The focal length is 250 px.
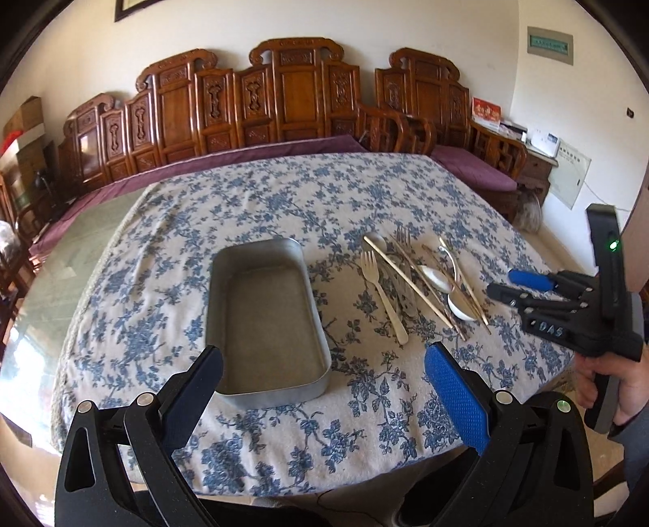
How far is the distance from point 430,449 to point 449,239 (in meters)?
0.377

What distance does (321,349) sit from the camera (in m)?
0.281

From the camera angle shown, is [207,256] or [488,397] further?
[207,256]

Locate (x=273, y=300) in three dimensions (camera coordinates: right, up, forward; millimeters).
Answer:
(-69, -33, 333)

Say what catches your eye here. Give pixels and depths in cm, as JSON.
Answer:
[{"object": "blue-flowered tablecloth", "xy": [284, 195], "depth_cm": 54.4}, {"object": "carved wooden bench", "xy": [284, 101], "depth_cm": 111.4}, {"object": "empty metal tray", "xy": [266, 316], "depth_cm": 31.5}]

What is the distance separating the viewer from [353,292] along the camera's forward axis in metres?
0.348

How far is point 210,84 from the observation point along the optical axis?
3.163 ft

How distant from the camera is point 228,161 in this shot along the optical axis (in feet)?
3.426

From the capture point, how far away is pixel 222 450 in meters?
0.194

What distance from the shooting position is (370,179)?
611mm

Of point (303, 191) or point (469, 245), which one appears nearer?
point (469, 245)

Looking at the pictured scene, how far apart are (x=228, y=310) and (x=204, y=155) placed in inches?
47.67

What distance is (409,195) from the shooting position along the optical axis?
1.827 ft

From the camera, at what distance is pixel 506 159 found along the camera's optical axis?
1.062 meters

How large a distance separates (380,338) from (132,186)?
1.387 metres

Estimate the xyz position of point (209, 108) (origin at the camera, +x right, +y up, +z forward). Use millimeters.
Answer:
(-636, 929, 1041)

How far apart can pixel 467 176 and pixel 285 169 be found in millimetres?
828

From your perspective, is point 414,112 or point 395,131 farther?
point 414,112
